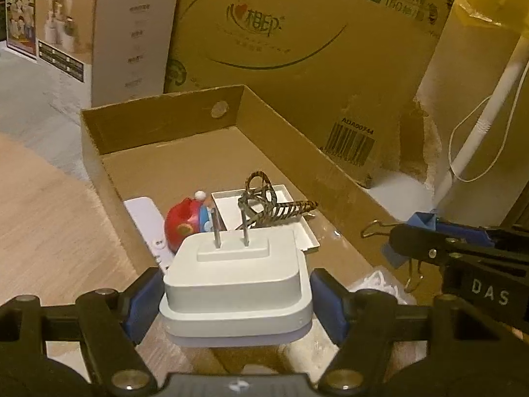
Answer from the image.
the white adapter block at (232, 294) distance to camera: 12.8 cm
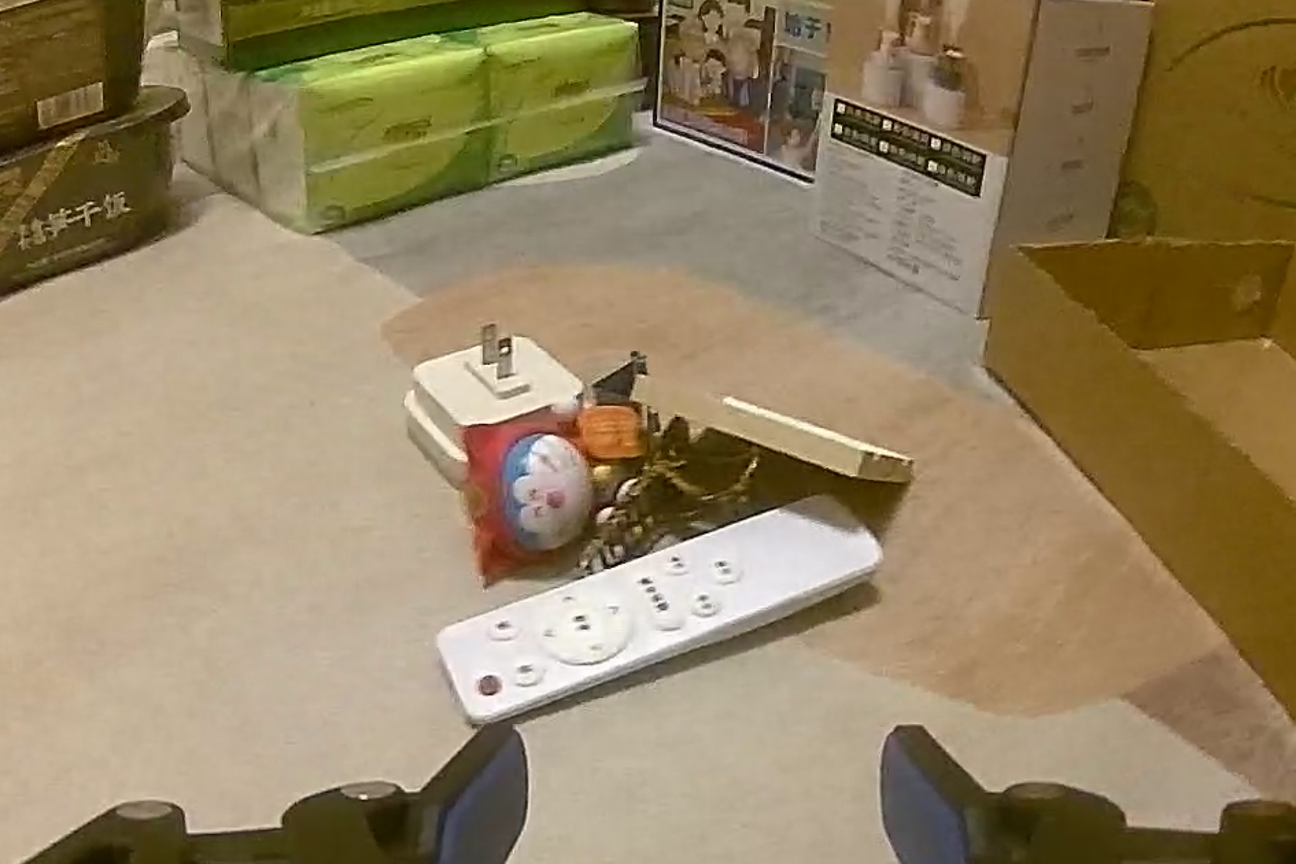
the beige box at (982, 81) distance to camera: 47.0 cm
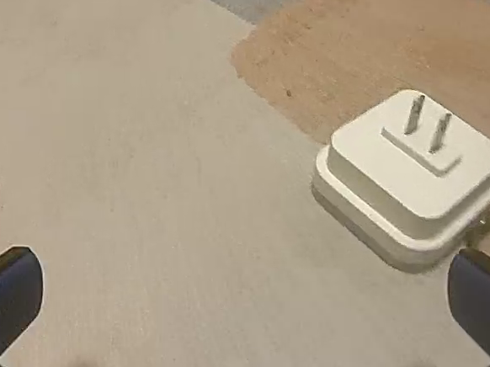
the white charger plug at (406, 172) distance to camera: 22.6 cm
